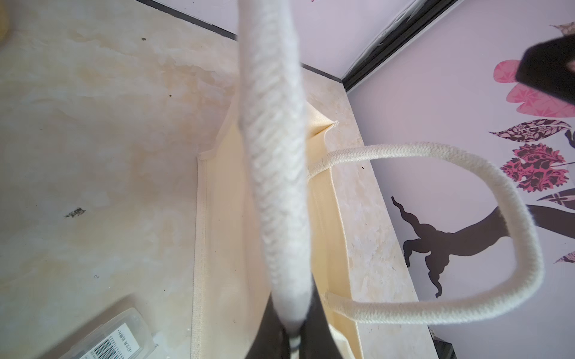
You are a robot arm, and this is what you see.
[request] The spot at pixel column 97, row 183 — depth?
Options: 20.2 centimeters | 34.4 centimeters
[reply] 20.2 centimeters
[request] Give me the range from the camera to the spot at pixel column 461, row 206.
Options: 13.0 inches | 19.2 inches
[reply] 19.2 inches
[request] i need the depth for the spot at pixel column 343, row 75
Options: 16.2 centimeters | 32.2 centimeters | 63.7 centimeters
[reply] 63.7 centimeters
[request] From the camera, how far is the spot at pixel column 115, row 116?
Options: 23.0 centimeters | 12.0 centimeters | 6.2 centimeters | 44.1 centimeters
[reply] 23.0 centimeters
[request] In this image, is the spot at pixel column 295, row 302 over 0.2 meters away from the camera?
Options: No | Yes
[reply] No
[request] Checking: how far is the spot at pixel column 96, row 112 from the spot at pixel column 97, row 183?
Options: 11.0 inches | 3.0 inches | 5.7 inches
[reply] 3.0 inches
